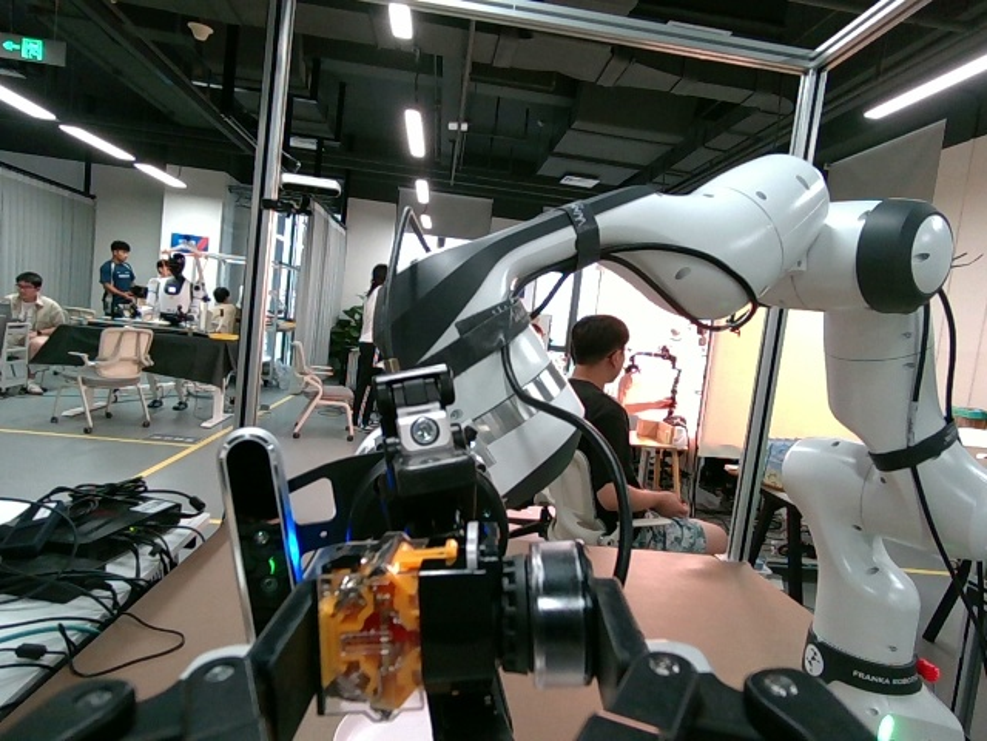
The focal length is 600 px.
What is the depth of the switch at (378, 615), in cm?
14.0
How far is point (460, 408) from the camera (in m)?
0.43
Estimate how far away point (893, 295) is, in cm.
53.4
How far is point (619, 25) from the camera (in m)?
1.27
